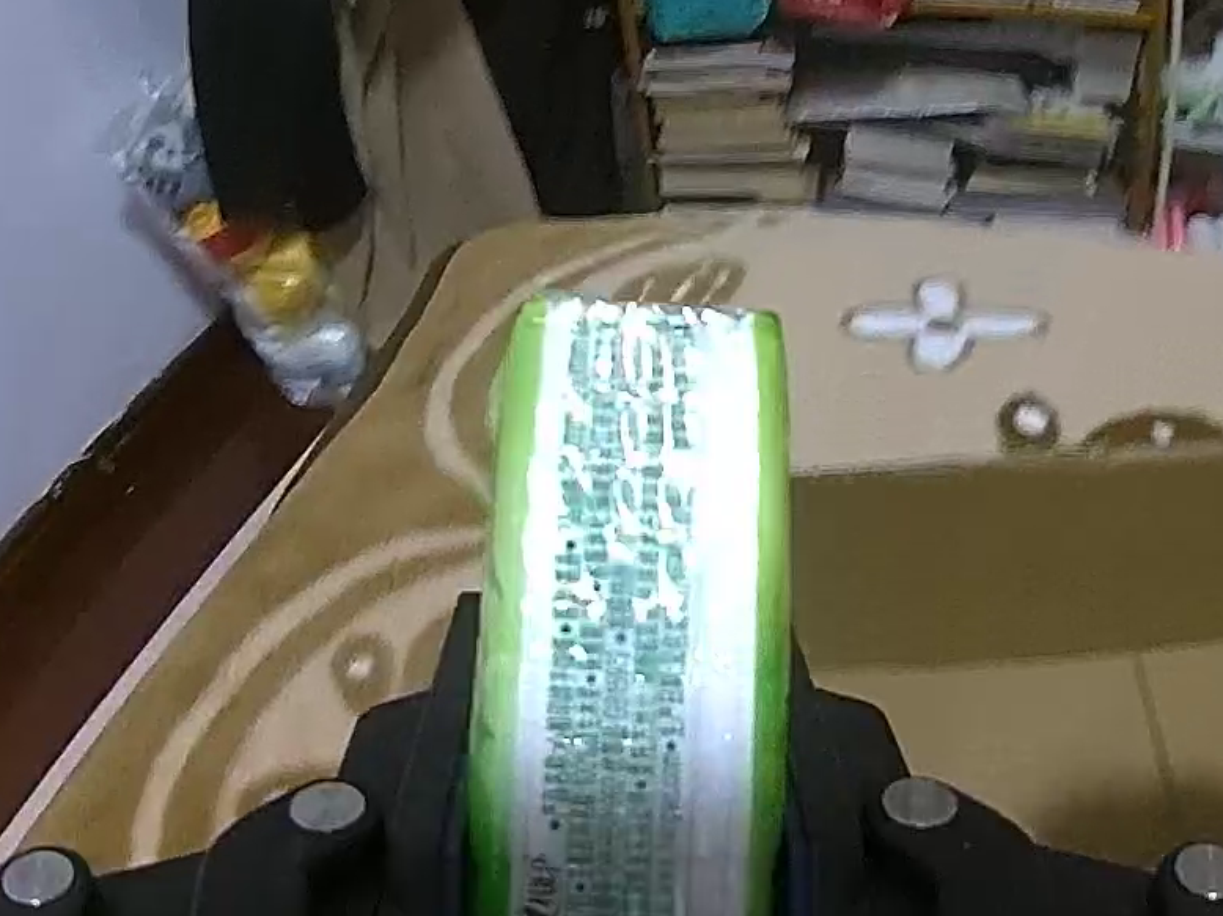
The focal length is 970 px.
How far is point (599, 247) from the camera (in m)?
0.694
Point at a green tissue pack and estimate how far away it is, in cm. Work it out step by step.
Location: (635, 684)
Opposite edges: (473, 694), (786, 710)
Size in pixels = √((786 - 473)² + (710 - 694)²) = 313 px
Physical size ≈ 2.6 cm
Depth = focal length · physical size / size in pixels = 970 · 2.6 / 313 = 8.1 cm
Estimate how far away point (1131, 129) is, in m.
1.136
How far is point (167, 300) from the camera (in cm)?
124.7
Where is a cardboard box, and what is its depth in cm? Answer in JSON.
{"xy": [1107, 605], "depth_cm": 32.5}
